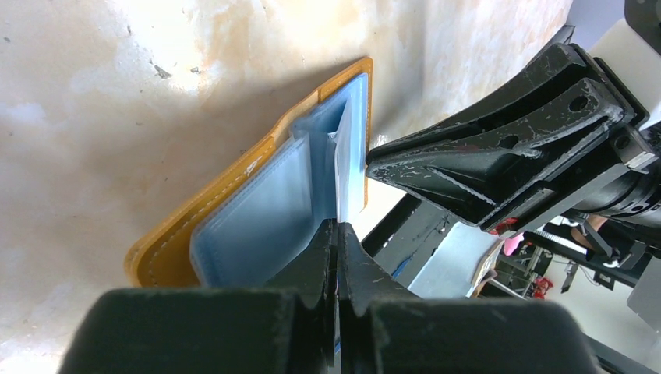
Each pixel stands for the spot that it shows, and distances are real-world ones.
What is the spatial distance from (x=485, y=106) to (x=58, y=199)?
7.82 inches

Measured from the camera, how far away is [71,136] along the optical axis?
96 millimetres

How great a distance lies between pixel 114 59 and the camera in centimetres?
9.7

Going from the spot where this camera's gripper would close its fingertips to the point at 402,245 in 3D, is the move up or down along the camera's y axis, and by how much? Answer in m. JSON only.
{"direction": "down", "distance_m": 0.039}

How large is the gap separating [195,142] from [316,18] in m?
0.075

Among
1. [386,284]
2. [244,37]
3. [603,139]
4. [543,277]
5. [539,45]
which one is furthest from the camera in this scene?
[543,277]

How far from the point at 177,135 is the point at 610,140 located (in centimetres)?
18.9

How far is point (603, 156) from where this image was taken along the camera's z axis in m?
0.163

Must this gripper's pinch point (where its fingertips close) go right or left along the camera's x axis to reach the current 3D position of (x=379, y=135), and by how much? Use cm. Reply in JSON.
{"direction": "right", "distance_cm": 2.9}

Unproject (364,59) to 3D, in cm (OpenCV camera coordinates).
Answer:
(1.5, -6.8, 18.0)

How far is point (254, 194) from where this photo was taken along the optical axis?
11.0 centimetres

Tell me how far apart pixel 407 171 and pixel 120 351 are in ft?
0.611

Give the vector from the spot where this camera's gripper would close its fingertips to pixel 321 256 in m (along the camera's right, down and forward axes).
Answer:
(-0.004, 0.001, -0.050)

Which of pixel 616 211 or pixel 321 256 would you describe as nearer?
pixel 321 256

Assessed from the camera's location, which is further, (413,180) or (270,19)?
(413,180)

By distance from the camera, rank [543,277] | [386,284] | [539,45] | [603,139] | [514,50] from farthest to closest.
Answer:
[543,277], [539,45], [514,50], [603,139], [386,284]

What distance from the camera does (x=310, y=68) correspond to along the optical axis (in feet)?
0.511

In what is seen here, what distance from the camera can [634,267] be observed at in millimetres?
1177

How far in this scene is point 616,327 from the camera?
4.011 meters

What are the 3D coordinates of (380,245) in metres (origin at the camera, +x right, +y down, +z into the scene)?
(0.040, 0.052, 0.303)

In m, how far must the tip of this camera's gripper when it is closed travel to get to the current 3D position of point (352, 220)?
0.083

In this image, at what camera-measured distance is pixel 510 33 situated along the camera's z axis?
34.3 centimetres

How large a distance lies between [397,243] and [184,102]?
9.91 inches

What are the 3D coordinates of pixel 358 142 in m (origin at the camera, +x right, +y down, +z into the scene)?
(0.013, -0.025, 0.190)

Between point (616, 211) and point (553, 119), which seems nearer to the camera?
point (553, 119)

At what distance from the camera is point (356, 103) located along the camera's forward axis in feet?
0.582

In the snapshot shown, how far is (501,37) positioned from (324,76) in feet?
0.818
